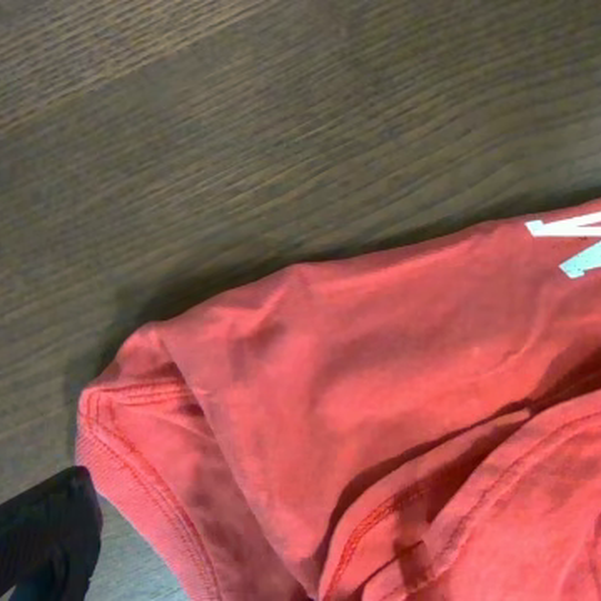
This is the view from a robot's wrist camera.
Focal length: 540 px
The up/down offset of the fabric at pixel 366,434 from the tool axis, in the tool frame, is 2.6 inches down.
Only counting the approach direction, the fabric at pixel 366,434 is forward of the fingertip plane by 3.7 inches.
